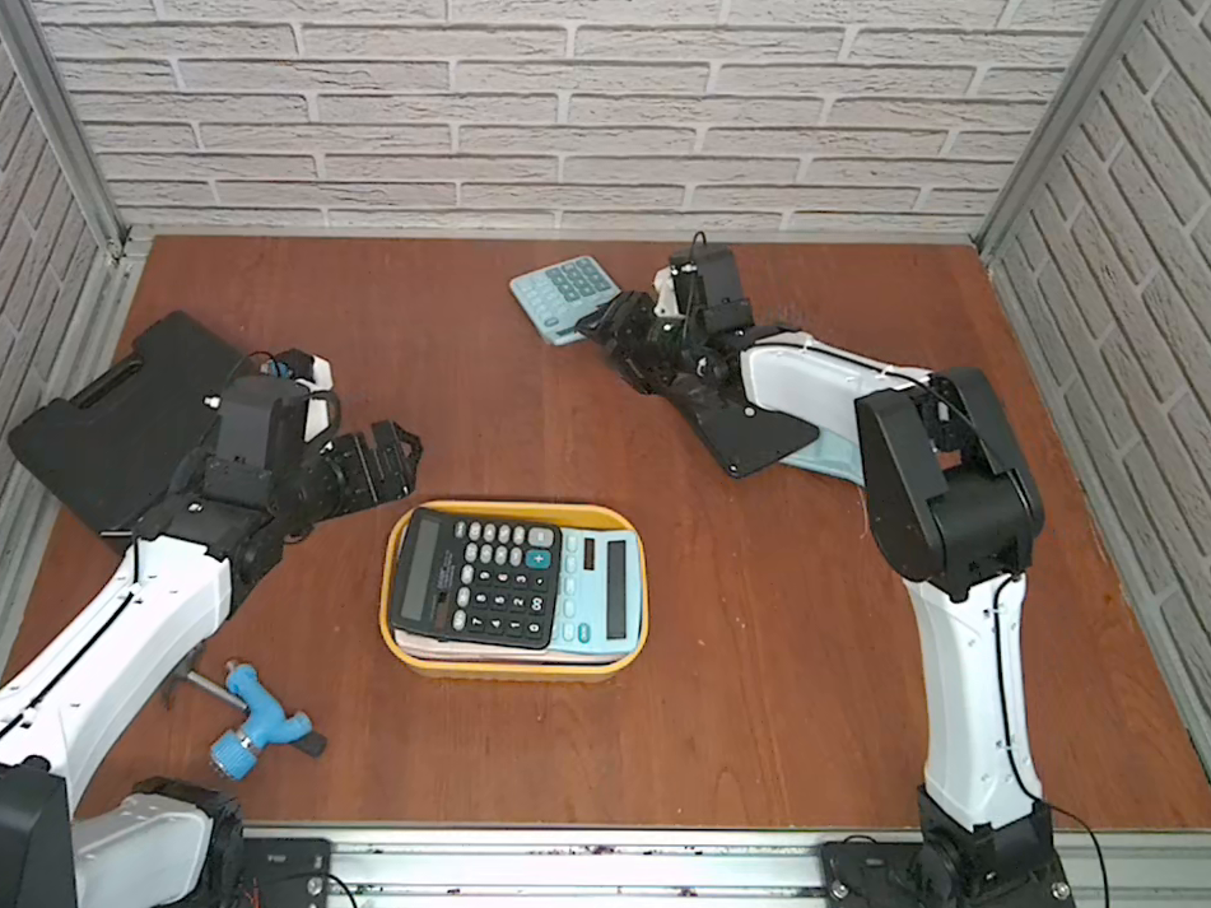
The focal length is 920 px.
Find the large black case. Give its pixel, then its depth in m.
(105, 446), 0.965 m
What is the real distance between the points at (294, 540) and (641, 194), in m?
0.688
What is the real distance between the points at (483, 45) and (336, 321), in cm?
37.5
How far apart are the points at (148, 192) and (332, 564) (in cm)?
58.8
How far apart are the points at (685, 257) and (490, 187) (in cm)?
41.2
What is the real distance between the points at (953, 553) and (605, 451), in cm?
47.2
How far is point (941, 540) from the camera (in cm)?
58.8
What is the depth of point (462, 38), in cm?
104.7
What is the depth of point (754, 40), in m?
1.048
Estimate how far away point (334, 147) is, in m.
1.166
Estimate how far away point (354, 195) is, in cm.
122.8
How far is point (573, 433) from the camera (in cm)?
103.8
